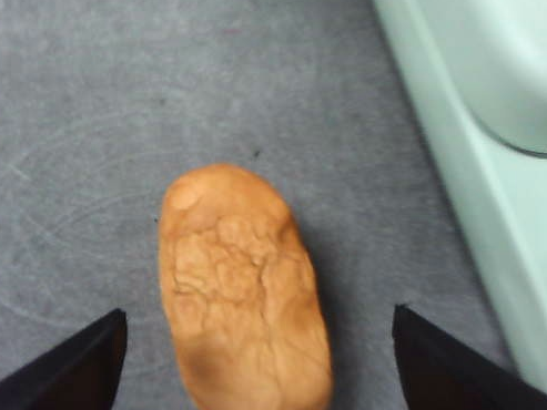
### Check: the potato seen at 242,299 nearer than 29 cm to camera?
Yes

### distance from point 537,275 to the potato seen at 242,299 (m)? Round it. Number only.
0.09

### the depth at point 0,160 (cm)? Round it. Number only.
21

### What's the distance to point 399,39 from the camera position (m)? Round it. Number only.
0.20

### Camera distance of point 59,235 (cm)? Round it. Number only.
20

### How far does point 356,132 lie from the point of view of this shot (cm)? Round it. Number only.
23

